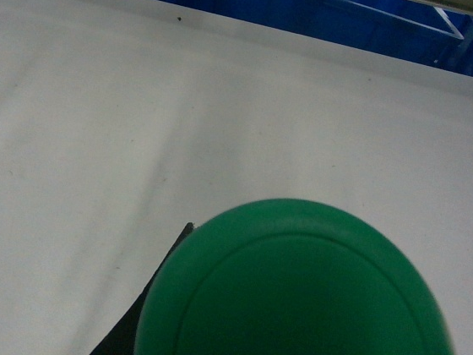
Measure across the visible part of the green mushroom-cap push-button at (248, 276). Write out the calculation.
Real span ≈ 5.6 cm
Edge pixels: (155, 276), (421, 276)
Span in pixels = 421 - 155 = 266 px
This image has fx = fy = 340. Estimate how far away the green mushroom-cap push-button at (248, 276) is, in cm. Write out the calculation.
Depth = focal length × real span / span in pixels = 340 × 5.6 / 266 = 7.2 cm
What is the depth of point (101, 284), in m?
0.204
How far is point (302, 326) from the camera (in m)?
0.062
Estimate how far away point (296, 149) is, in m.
0.279
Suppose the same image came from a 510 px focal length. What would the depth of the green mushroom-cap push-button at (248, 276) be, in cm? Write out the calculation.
Depth = focal length × real span / span in pixels = 510 × 5.6 / 266 = 10.7 cm
